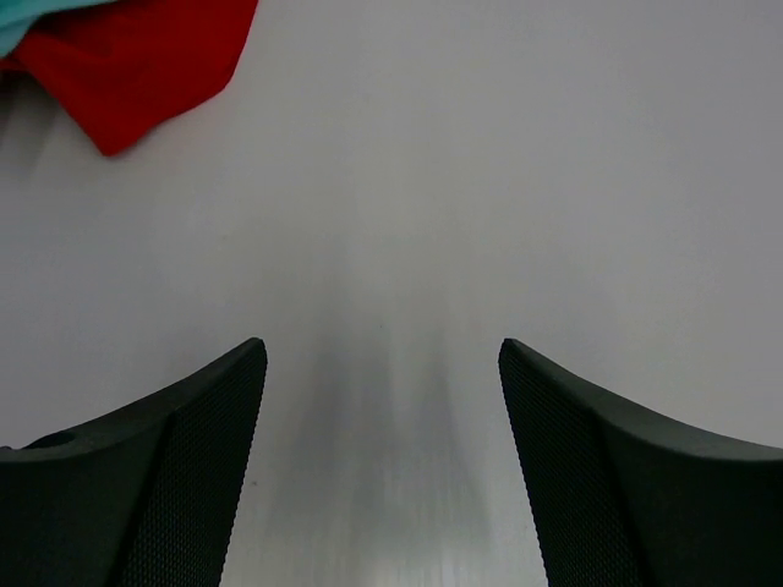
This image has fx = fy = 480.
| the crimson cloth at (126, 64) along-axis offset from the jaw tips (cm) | 13.2 |
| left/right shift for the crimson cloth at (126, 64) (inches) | left by 4.4 |
